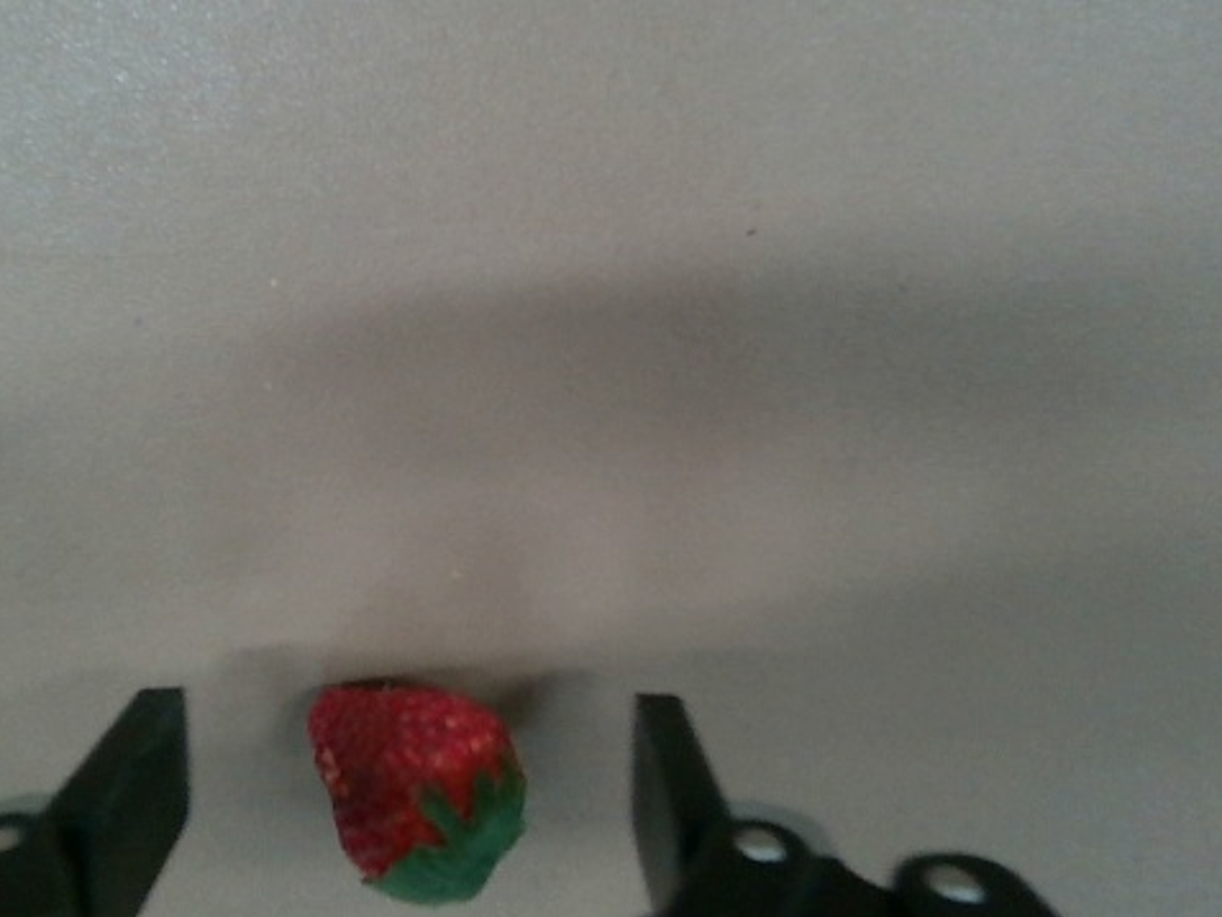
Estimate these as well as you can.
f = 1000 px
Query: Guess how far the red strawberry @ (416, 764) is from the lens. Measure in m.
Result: 0.159 m.
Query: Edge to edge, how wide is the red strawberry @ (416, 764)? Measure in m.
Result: Around 0.032 m across.
